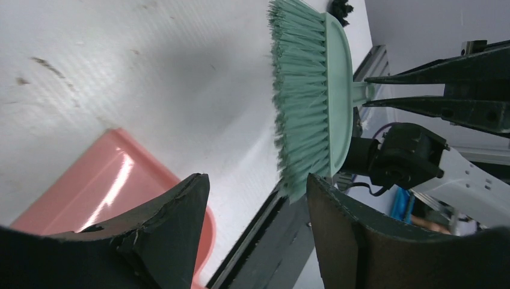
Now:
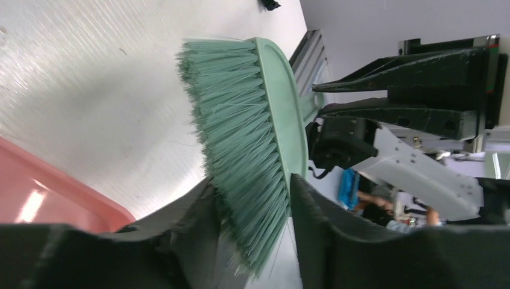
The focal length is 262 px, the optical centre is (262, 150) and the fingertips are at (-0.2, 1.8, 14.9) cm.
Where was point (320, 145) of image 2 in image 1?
[378, 162]
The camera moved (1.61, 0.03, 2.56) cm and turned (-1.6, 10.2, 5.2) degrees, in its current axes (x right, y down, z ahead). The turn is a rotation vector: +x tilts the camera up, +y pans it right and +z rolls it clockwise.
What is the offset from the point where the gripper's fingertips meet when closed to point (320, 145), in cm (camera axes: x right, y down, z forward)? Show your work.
In image 1: (378, 162)
Lens distortion: small
With the camera's turn undone = (378, 162) rotated by (1.6, -10.2, -5.2) degrees = (326, 146)
Shift in x = 326 − 320 = 6 px, too small to triangulate
Estimated depth ≈ 36.5 cm
Right of the camera = (x − centre x) × depth / focal length = (320 − 262) × 36.5 / 262 = 8.1 cm
Down from the camera = (y − centre y) × depth / focal length = (145 − 150) × 36.5 / 262 = -0.7 cm
Offset = (right, down, depth) − fingertips = (8.1, -0.7, 36.5) − (-0.2, 1.8, 14.9) = (8.3, -2.5, 21.6) cm
If I closed now, would that point be between the fingertips? no
